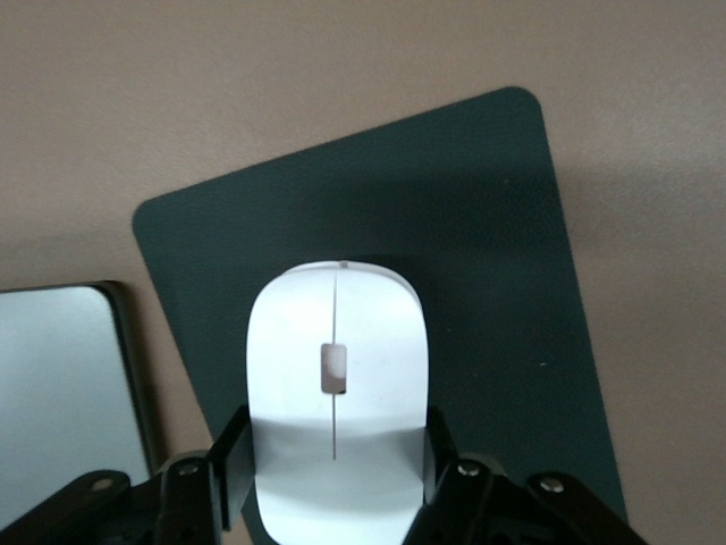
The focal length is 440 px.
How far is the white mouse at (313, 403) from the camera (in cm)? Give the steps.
True span: about 5.5 cm
Opposite edges: (248, 403), (427, 403)
Span in pixels = 427 - 248 = 179 px
Depth = focal length * true span / span in pixels = 440 * 5.5 / 179 = 13.5 cm
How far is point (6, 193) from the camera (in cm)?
17.6
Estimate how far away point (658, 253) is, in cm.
17.0
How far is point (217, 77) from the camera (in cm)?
16.5
